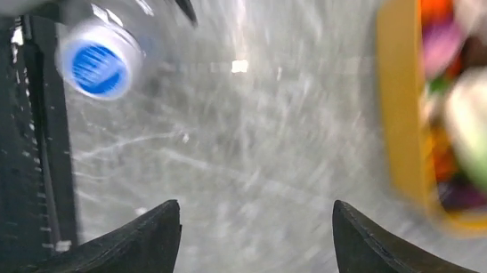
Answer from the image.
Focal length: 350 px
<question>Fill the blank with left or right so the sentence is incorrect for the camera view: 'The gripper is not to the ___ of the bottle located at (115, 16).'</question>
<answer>right</answer>
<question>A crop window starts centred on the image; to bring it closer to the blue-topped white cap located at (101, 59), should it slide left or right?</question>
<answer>left</answer>
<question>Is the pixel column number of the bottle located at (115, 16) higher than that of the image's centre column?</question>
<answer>no</answer>
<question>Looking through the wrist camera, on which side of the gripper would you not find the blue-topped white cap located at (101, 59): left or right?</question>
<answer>right</answer>
